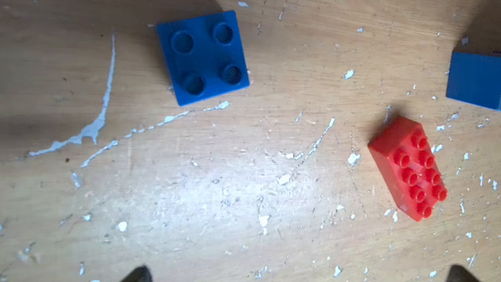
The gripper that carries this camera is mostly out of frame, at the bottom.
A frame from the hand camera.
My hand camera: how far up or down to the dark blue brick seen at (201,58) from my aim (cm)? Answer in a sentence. In the wrist camera image, the vertical offset of the dark blue brick seen at (201,58) from the gripper's pointing line is 4.8cm up.
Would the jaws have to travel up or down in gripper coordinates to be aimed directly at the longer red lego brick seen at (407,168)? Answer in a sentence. In the tool frame, pointing straight at the longer red lego brick seen at (407,168) requires the gripper to move down.
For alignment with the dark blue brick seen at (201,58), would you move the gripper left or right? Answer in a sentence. To center on the dark blue brick seen at (201,58), the arm must translate left.
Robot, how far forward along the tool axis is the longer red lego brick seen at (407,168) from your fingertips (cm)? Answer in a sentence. The fingertips would draw even with the longer red lego brick seen at (407,168) after a forward move of 10.1cm.
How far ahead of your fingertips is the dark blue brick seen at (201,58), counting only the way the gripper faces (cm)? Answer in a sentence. The along-axis distance from the fingertips to the dark blue brick seen at (201,58) works out to 5.8cm.
